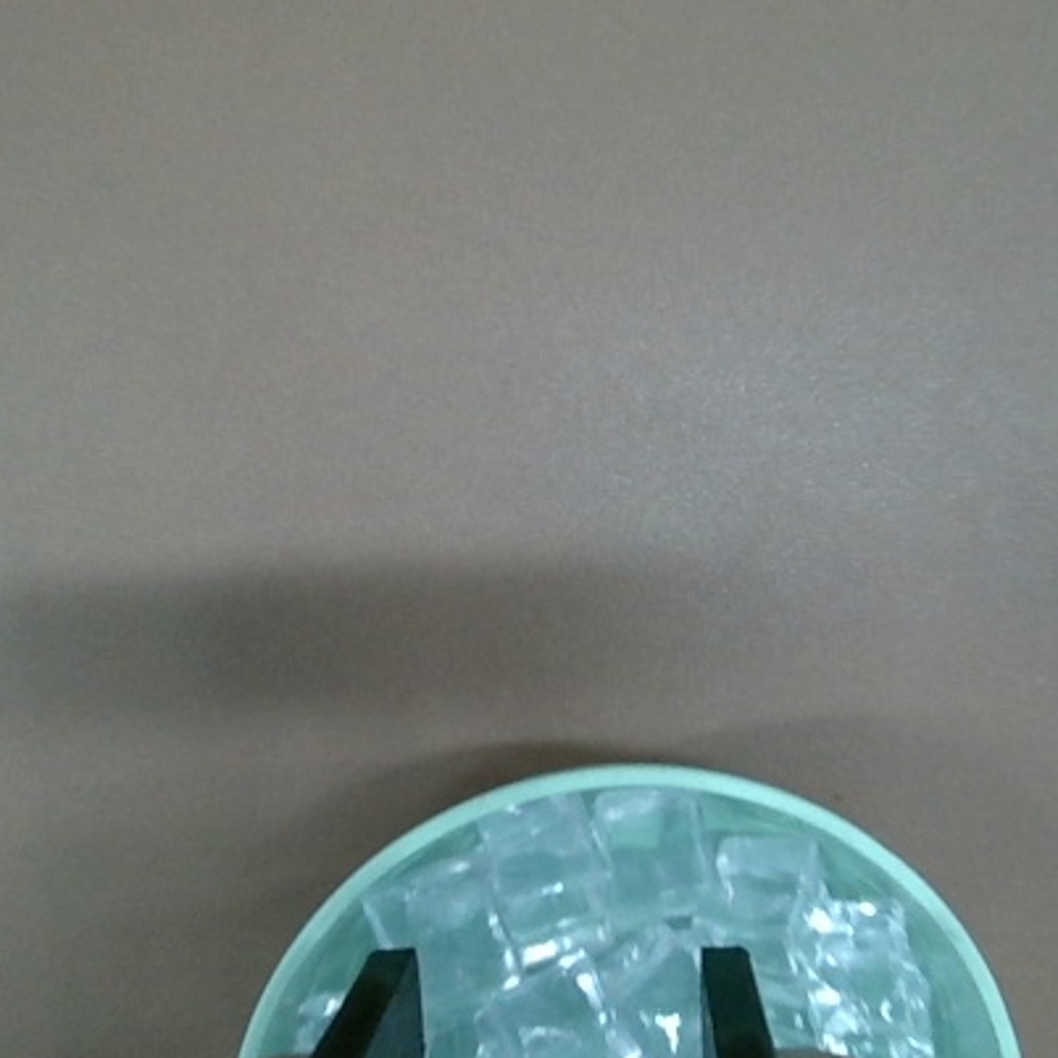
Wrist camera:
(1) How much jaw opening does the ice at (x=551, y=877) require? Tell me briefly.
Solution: Just about 20 millimeters.
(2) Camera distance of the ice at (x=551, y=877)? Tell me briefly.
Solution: Depth: 172 millimeters.
